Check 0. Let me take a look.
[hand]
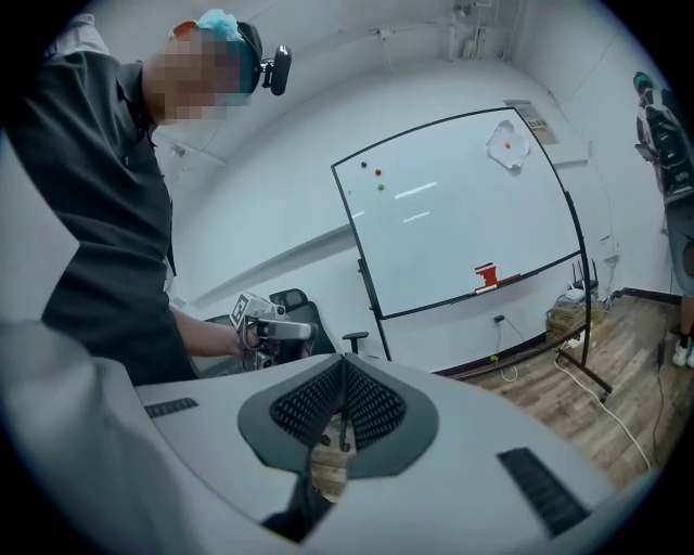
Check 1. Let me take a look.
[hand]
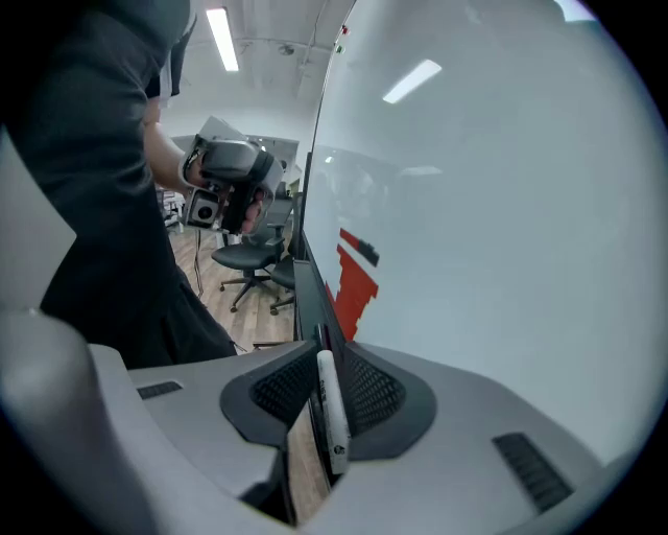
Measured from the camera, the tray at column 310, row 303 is 23.5 centimetres away.
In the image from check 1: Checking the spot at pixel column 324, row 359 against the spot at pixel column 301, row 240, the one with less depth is the spot at pixel column 324, row 359.
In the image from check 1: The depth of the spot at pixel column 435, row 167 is 6.6 centimetres.
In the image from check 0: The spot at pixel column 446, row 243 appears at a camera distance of 66.9 centimetres.
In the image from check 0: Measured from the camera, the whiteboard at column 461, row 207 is 62.9 centimetres away.
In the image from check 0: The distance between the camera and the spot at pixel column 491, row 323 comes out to 103.1 centimetres.
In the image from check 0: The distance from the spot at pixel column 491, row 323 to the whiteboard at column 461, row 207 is 101.9 centimetres.
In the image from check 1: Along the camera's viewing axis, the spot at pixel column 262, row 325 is 117.9 centimetres out.
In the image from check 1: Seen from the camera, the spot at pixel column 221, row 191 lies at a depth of 15.0 centimetres.
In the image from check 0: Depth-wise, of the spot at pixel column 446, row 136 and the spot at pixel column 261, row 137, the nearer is the spot at pixel column 446, row 136.
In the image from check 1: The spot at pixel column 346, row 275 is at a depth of 18.0 centimetres.
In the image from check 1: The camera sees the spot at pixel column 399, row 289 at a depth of 9.5 centimetres.
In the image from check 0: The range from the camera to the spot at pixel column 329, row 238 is 133.3 centimetres.
